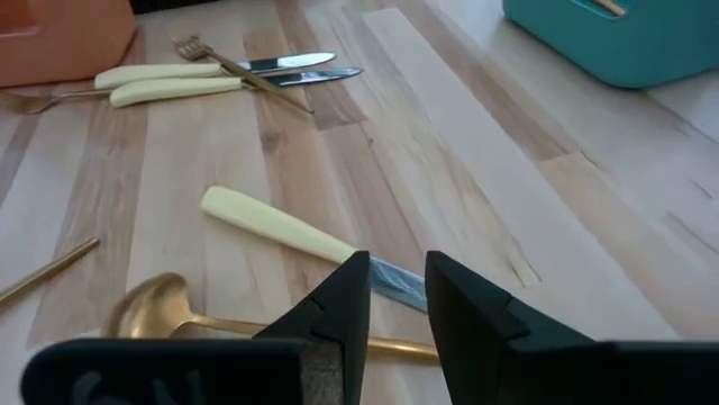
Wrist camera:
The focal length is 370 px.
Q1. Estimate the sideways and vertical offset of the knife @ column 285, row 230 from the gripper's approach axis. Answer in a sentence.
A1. To line the gripper up with the knife @ column 285, row 230 in its own frame, it should move 57 mm left and 33 mm down.

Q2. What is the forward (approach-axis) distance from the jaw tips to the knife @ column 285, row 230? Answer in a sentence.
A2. Counting only the direction the gripper points, the knife @ column 285, row 230 is ahead of the jaw tips by 96 mm.

